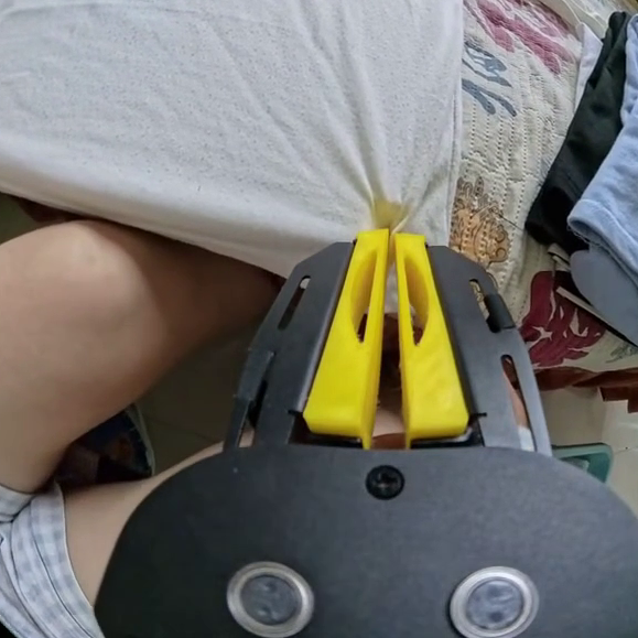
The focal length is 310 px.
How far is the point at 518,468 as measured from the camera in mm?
47

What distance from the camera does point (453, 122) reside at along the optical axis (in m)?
0.24

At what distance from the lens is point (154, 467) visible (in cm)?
75.5

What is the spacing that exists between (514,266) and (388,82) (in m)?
0.23

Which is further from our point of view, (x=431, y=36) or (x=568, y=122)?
(x=568, y=122)

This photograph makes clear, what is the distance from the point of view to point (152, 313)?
0.782ft

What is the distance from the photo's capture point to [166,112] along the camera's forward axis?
0.638 feet

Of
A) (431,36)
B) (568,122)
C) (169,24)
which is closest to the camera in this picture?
(169,24)

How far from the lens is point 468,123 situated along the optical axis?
0.25m

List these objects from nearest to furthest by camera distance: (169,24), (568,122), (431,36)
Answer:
(169,24), (431,36), (568,122)

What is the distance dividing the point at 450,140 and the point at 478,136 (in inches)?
2.15

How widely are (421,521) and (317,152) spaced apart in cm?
23.3

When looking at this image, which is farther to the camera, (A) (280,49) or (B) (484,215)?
(B) (484,215)

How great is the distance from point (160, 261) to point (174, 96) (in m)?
0.13

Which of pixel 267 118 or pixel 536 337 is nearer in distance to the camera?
pixel 267 118

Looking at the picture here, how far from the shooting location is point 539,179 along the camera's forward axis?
0.27m

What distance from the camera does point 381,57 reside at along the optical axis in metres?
0.22

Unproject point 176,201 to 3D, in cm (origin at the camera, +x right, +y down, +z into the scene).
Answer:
(-10.6, -7.8, 20.4)

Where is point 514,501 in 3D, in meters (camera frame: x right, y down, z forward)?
(0.031, 0.034, 0.044)

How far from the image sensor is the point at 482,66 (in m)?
0.27

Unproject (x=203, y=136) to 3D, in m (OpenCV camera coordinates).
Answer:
(-0.094, -0.130, 0.201)

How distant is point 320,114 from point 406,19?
17.9 cm

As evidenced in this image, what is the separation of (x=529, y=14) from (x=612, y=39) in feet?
0.54
